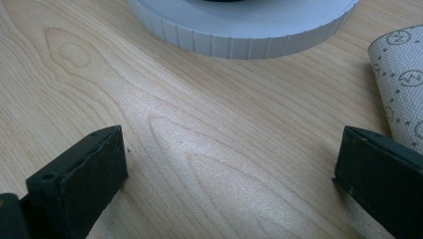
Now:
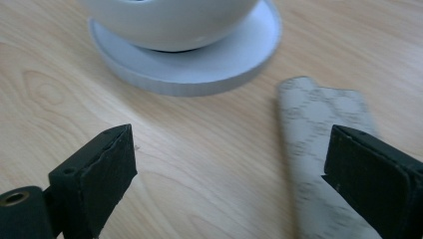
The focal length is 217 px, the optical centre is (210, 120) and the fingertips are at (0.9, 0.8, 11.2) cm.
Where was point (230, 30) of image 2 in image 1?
out of view
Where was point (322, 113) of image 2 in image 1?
out of view
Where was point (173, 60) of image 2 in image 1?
[226, 10]
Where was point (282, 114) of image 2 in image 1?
[385, 80]
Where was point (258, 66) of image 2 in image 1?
[342, 18]
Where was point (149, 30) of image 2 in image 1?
out of view
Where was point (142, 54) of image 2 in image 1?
[186, 3]
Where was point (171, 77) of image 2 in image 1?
[224, 30]
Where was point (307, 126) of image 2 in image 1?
out of view
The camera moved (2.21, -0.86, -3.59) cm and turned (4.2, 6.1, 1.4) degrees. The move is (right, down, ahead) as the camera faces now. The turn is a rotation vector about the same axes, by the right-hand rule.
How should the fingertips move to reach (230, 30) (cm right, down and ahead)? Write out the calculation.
Same point in image 1: out of view, so can't triangulate
Estimated depth ≈ 14.1 cm
Right of the camera = (x − centre x) × depth ÷ focal length = (230 − 210) × 14.1 ÷ 217 = 1.3 cm
Down from the camera = (y − centre y) × depth ÷ focal length = (30 − 120) × 14.1 ÷ 217 = -5.8 cm
Offset = (right, down, depth) − fingertips = (1.3, -5.8, 14.1) − (0.9, 0.8, 11.2) = (0.4, -6.6, 2.9) cm
Is that point where the fingertips would close? no
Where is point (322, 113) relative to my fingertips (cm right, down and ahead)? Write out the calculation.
Same point in image 1: out of view, so can't triangulate
Estimated depth ≈ 13.5 cm
Right of the camera = (x − centre x) × depth ÷ focal length = (322 − 210) × 13.5 ÷ 217 = 7.0 cm
Down from the camera = (y − centre y) × depth ÷ focal length = (113 − 120) × 13.5 ÷ 217 = -0.4 cm
Offset = (right, down, depth) − fingertips = (7.0, -0.4, 13.5) − (0.9, 0.8, 11.2) = (6.1, -1.2, 2.3) cm
Is that point where the fingertips would close? no
